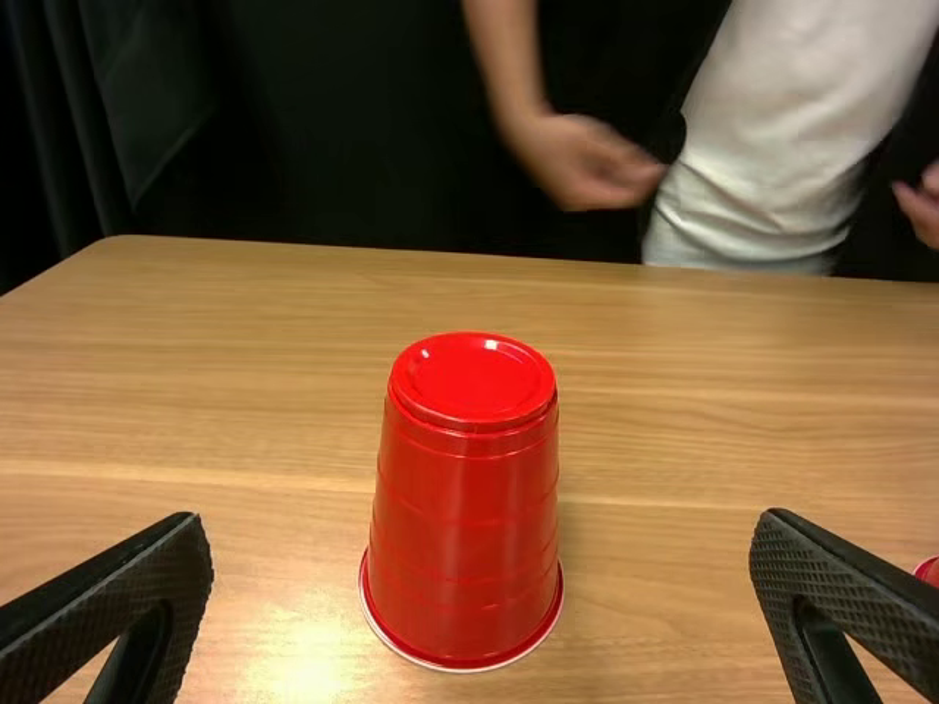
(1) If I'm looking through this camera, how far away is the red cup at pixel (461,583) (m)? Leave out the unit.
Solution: 0.214
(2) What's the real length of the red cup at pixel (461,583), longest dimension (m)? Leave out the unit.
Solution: 0.136
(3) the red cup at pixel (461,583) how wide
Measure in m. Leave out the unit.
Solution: 0.070
